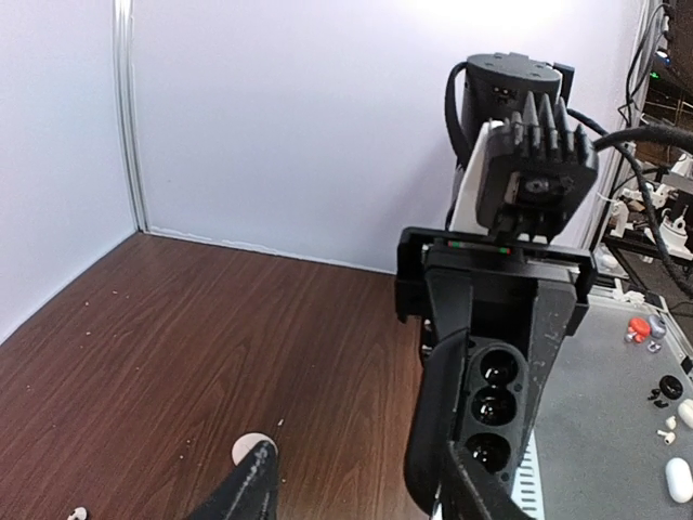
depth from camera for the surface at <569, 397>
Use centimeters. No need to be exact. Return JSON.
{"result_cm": 44}
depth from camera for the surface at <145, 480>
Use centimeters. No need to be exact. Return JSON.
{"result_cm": 31}
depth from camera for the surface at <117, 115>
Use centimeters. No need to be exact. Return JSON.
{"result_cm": 66}
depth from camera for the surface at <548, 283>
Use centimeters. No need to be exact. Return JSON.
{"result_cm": 14}
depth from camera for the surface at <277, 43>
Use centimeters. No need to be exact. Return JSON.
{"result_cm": 56}
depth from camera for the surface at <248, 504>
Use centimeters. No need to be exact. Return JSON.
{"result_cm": 7}
